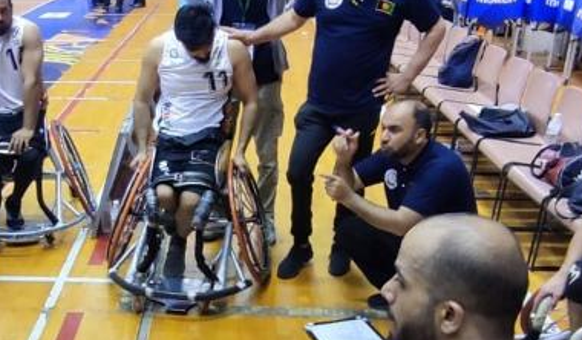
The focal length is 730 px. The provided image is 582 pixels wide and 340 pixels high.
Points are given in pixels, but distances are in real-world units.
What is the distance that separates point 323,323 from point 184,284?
0.73 meters

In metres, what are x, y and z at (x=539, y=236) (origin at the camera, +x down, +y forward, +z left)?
(0.38, 4.26, -1.35)

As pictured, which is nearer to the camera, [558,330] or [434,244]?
[434,244]

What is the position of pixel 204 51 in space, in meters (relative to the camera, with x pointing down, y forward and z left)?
(-0.59, 3.70, 0.44)

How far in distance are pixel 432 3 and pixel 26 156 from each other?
2.35m

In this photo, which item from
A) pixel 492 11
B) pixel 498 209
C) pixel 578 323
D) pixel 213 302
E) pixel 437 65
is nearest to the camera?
pixel 578 323

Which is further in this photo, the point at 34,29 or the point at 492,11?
the point at 492,11

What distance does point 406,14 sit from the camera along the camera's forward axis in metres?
3.83

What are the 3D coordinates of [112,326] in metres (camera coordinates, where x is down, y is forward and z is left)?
(0.75, 3.40, 0.85)

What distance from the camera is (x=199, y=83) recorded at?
12.4 ft

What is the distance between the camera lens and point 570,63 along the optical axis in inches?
327

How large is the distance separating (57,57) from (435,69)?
16.6ft

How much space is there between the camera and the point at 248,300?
3720 millimetres

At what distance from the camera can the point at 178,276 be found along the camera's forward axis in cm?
370

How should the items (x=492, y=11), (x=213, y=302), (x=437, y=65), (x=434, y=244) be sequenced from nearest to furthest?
1. (x=434, y=244)
2. (x=213, y=302)
3. (x=437, y=65)
4. (x=492, y=11)

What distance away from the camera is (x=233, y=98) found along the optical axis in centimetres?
392

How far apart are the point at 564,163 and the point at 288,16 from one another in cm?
163

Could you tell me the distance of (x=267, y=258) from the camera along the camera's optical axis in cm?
397

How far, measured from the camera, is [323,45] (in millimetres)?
3862

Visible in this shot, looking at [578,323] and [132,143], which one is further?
[132,143]

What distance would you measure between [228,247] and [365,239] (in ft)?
2.17

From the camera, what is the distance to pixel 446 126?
7.10 m

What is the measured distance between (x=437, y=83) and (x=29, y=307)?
4.00 meters
